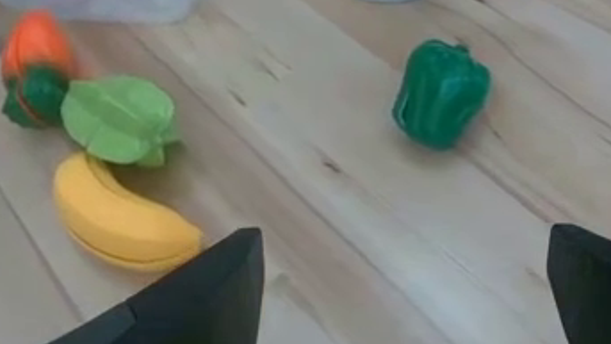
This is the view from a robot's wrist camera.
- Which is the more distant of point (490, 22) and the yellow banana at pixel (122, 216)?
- Point (490, 22)
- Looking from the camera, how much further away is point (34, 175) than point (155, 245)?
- 2.5 inches
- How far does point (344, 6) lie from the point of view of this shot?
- 15.2 inches
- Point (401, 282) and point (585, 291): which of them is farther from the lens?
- Point (401, 282)
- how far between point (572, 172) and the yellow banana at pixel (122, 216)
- 9.2 inches
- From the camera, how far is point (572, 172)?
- 11.7 inches
